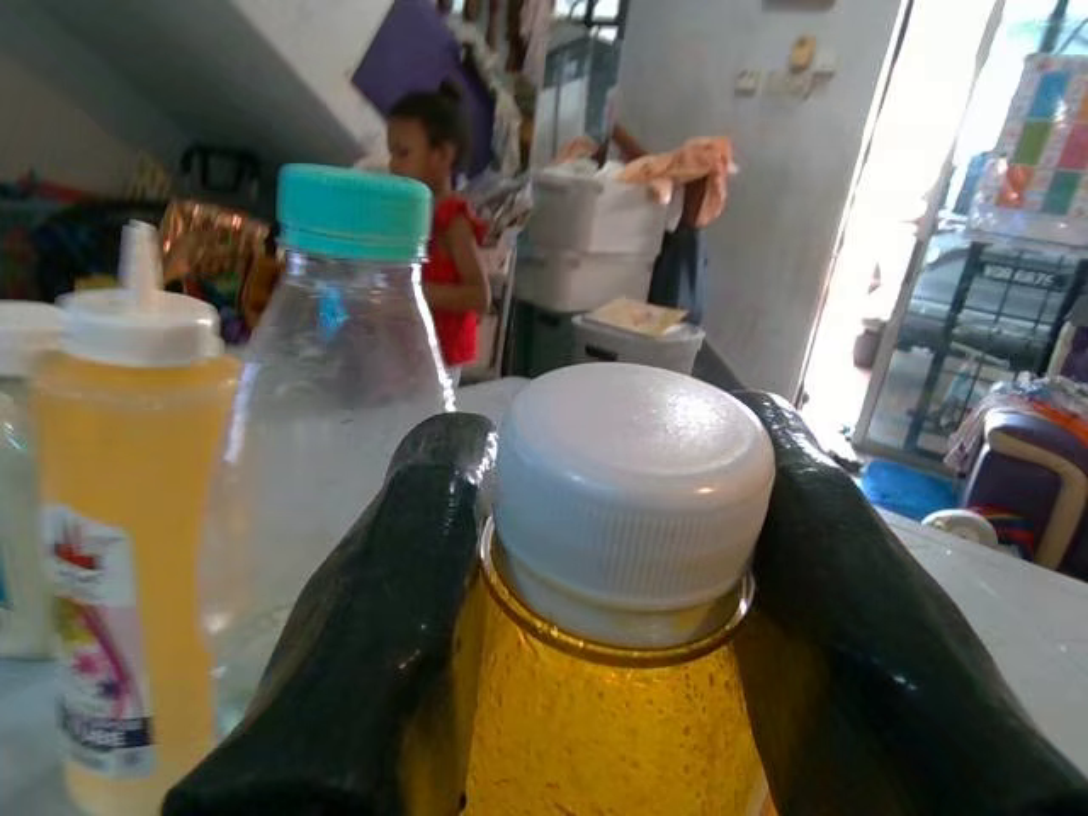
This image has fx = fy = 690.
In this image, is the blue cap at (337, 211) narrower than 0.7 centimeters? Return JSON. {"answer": false}
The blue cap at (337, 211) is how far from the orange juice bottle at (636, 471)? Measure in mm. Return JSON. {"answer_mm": 106}
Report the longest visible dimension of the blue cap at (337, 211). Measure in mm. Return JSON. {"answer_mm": 32}
